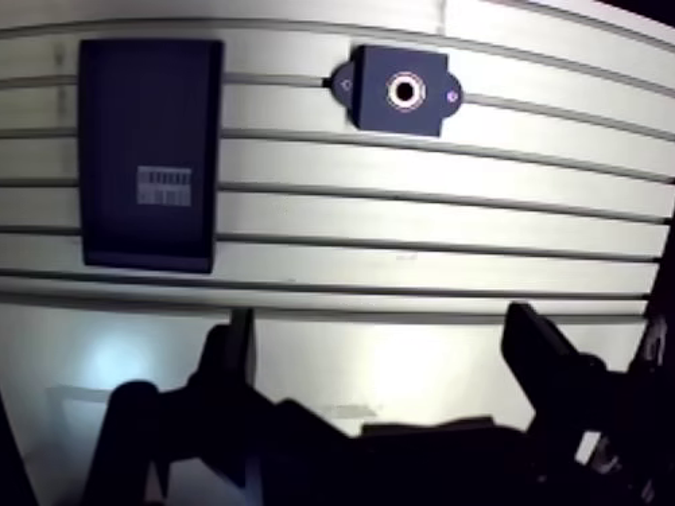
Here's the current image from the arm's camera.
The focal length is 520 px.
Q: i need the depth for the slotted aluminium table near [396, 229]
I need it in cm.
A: 49.9 cm.
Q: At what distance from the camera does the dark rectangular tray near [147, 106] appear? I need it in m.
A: 0.421 m.
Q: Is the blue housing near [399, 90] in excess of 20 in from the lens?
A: No.
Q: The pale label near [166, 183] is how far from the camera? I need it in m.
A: 0.449 m.
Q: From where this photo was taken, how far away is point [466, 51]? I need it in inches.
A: 17.3 in.
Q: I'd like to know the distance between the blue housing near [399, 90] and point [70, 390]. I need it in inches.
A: 18.7 in.
